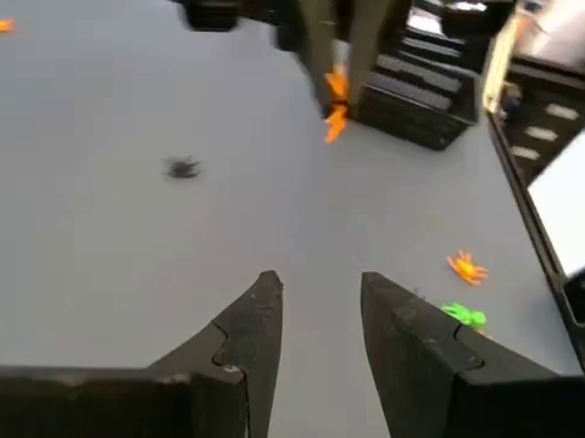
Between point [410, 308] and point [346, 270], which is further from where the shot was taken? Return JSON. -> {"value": "point [346, 270]"}
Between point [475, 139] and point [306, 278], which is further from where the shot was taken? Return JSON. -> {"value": "point [475, 139]"}
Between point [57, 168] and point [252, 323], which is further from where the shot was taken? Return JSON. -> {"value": "point [57, 168]"}
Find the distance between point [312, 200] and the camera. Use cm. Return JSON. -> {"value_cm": 36.8}
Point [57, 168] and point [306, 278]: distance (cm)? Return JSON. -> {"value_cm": 23.0}
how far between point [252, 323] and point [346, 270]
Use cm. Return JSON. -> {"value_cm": 25.7}
